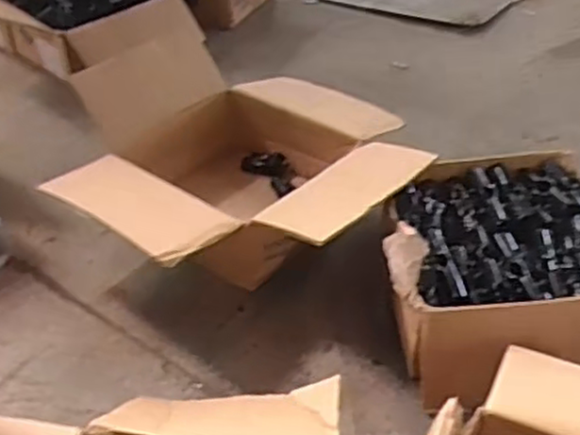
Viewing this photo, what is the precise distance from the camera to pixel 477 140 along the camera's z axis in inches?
54.08

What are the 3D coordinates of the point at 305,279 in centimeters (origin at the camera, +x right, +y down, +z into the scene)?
(2.3, 9.4, 106.3)

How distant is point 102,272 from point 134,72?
0.358m

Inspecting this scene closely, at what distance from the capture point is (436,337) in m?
0.843

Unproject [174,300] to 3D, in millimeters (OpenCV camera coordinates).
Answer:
(-176, 126, 1062)

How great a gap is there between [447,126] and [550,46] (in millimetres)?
393

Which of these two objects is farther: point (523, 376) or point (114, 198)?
point (114, 198)

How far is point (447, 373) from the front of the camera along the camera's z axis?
2.777 ft

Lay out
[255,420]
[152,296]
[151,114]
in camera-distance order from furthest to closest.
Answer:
1. [151,114]
2. [152,296]
3. [255,420]

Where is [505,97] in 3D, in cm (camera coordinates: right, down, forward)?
(44.2, -24.6, 145.6)

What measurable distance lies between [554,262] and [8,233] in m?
0.856

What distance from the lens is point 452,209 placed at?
39.86 inches

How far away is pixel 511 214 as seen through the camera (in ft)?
3.262

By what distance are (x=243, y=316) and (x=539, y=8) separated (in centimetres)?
117.0

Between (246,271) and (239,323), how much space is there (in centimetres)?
7.8

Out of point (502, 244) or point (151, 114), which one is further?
point (151, 114)

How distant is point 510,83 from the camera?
1.492 m

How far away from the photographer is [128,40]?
5.051 ft

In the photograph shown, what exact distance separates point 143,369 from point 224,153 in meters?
0.465

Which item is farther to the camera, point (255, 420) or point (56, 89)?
point (56, 89)

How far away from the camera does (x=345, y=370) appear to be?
3.023 feet

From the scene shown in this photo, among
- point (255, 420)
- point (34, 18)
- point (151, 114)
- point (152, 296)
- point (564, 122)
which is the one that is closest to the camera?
point (255, 420)

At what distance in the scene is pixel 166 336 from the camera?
1.000 metres
